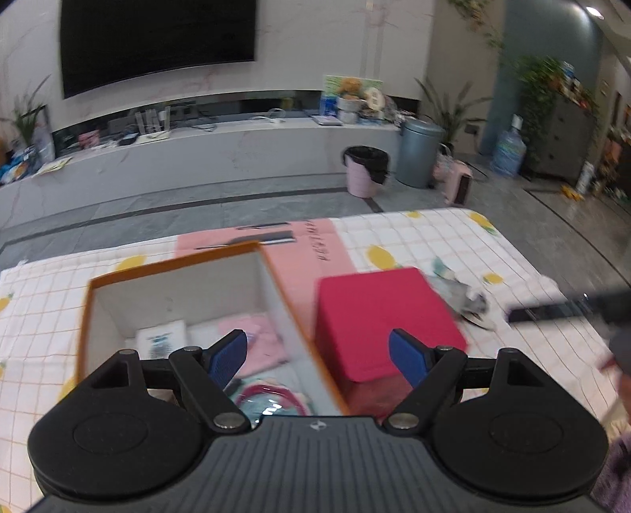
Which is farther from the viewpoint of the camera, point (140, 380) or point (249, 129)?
point (249, 129)

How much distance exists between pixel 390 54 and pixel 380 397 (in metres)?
2.08

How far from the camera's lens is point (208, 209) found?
140.9cm

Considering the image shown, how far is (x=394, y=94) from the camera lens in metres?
1.83

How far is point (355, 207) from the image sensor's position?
1490mm

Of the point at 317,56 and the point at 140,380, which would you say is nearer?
the point at 140,380

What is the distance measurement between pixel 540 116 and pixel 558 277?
1.79 meters

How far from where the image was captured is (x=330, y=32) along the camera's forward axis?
56.82 inches

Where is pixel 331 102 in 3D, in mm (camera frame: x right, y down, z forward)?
(99, -995, 1729)

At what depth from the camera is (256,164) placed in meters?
1.64

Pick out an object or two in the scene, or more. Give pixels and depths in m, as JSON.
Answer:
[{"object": "open orange-rimmed box", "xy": [173, 272], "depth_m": 0.312}, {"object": "grey bin", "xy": [419, 153], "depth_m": 1.636}, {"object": "red box", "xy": [384, 316], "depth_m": 0.261}, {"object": "pink sheet", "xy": [308, 252], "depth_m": 0.503}, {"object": "pink bin", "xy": [366, 170], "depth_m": 1.447}, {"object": "white packet", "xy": [163, 338], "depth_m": 0.324}]

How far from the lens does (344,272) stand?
47.6cm

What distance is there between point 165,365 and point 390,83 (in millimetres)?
2159

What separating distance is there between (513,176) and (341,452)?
9.643ft

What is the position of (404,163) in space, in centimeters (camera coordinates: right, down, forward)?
(55.3, -58.0, 173.4)

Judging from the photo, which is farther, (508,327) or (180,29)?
(180,29)

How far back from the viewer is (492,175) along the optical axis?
219.4cm

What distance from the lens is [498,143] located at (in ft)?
7.16
